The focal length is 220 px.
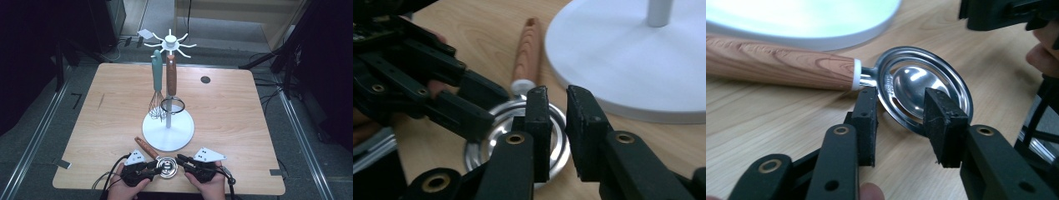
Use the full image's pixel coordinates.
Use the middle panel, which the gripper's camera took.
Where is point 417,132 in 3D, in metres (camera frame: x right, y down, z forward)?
(-0.097, 0.028, 0.201)

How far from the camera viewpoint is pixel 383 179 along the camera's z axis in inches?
11.13

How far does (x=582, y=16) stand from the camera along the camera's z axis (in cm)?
23.2

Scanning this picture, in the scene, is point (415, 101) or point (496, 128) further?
point (496, 128)

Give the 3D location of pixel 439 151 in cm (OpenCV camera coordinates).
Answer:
(-7.0, 4.0, 17.9)

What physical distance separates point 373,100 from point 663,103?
0.174 meters

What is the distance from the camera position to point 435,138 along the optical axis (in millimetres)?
189

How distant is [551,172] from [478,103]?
0.276 feet

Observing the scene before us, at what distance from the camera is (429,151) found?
18.2cm

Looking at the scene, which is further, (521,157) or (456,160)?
(456,160)

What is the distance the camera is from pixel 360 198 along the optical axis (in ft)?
0.868

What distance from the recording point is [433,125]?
20.1 centimetres

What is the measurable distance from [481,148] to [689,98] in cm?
13.8

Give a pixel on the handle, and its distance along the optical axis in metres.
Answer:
(527, 52), 0.203 metres

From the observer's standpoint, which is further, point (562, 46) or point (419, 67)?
point (562, 46)

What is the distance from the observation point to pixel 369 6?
6.38 inches

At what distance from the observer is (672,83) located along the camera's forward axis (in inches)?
5.68

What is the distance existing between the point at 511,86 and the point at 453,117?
0.171 ft
